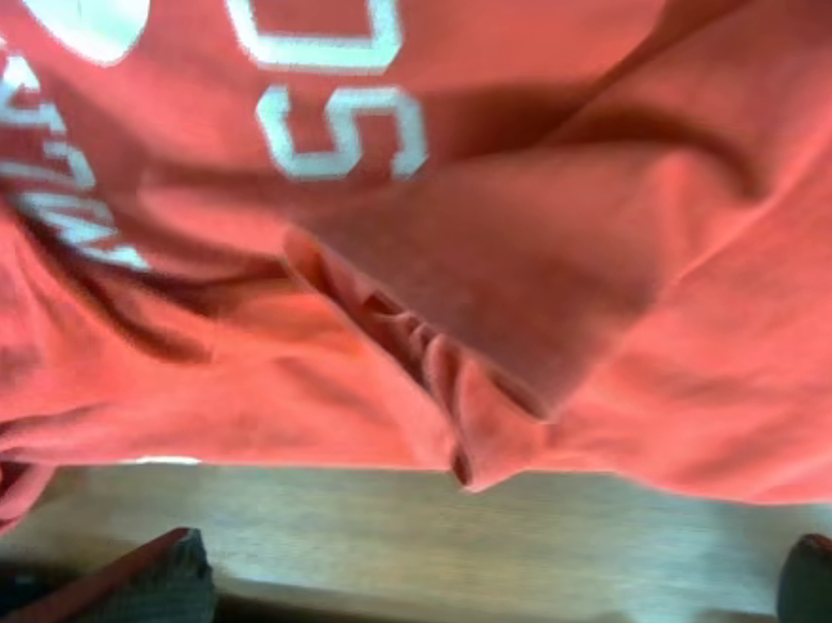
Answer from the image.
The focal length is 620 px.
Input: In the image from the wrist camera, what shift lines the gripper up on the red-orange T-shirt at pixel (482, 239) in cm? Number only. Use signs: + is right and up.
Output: -0.4, 2.7
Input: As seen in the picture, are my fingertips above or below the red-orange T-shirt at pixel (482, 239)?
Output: below
